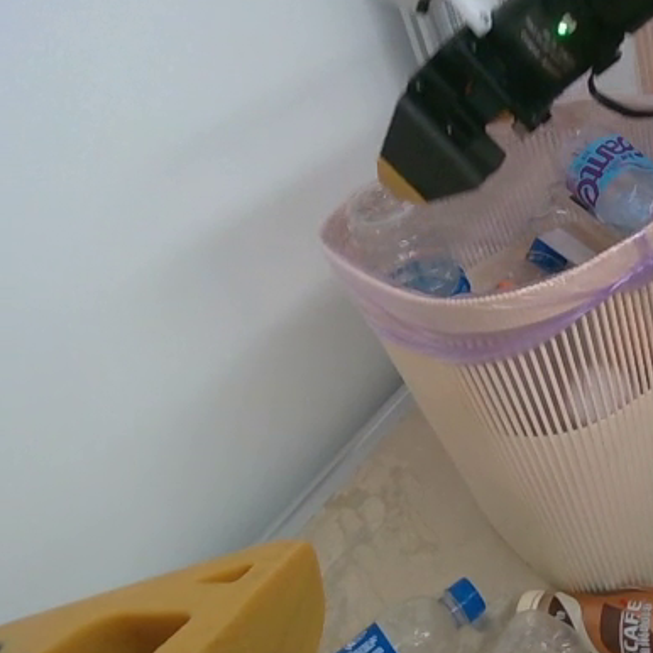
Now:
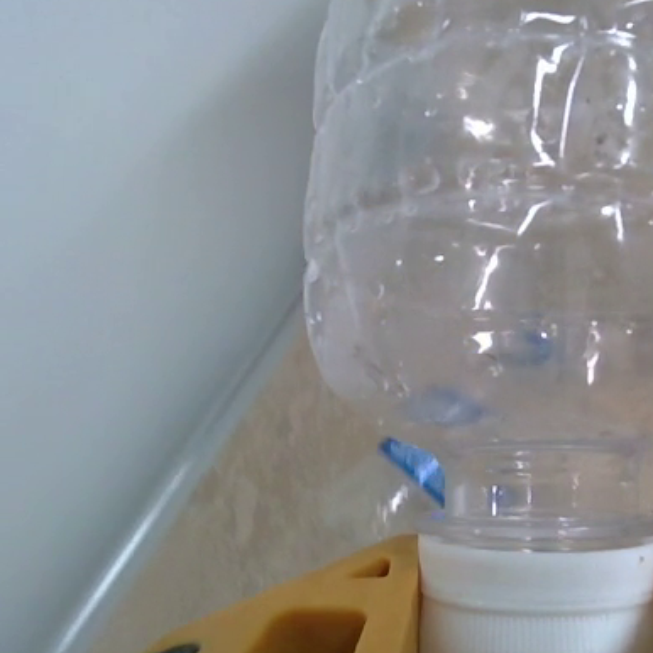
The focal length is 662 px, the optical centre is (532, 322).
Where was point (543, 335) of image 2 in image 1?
out of view
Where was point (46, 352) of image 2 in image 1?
[111, 518]
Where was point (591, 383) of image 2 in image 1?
out of view
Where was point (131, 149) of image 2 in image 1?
[212, 366]
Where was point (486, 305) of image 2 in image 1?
out of view
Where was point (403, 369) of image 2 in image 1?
out of view
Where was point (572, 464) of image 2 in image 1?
out of view
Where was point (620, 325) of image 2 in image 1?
out of view
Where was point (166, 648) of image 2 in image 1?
on the gripper
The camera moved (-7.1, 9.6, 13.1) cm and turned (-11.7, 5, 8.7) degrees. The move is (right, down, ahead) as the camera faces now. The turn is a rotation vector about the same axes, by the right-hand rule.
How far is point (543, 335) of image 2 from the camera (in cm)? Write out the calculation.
Match in image 1: out of view, so can't triangulate
Estimated depth ≈ 8.2 cm
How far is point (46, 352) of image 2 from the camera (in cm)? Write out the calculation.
Match in image 1: (111, 518)
Lens distortion: too large to triangulate
Estimated depth ≈ 45.4 cm
